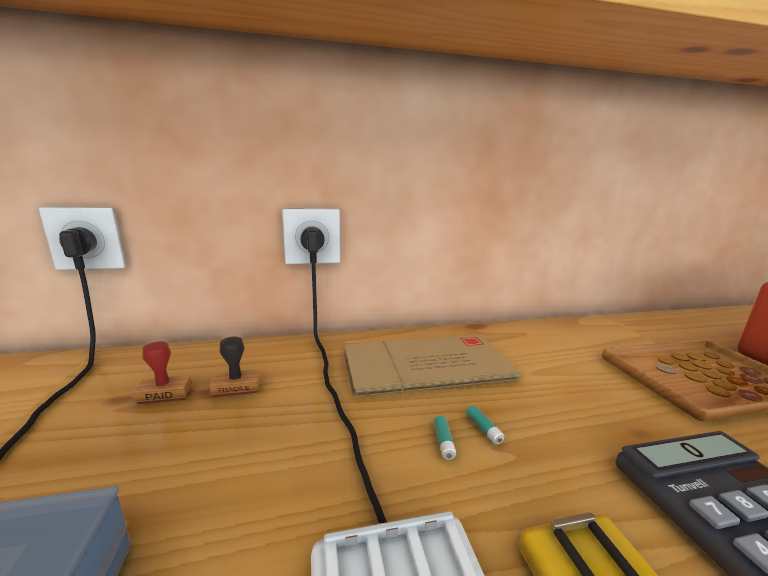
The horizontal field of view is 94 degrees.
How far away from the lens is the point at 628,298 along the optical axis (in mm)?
719

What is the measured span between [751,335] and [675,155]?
0.325 metres

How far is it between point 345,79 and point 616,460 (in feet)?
1.789

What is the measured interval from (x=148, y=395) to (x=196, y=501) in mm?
166

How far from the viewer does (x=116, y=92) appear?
1.440 ft

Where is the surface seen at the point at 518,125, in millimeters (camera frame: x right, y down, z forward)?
(211, -255, 558)

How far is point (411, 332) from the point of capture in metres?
0.603

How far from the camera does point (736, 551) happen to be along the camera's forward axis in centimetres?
24.8

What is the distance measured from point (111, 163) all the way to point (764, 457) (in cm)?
81.4

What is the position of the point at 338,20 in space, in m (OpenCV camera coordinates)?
(-0.051, -0.300, 0.399)

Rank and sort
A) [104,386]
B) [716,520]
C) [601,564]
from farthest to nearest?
[104,386]
[716,520]
[601,564]

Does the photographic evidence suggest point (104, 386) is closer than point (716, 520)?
No

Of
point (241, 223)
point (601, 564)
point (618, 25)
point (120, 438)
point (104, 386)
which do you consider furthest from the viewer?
point (241, 223)

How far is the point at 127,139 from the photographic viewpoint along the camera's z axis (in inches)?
17.99

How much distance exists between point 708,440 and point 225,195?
2.042 ft

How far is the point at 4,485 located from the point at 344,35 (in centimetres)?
57.2

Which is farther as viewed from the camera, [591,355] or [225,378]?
[591,355]

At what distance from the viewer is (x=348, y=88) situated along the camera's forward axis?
19.34 inches

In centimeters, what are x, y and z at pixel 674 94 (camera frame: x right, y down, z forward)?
(48.6, -32.4, 59.6)

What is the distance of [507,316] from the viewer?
26.42 inches

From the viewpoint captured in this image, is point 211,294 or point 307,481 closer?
point 307,481

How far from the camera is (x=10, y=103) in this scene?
421mm

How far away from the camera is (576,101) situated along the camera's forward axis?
56.5 centimetres
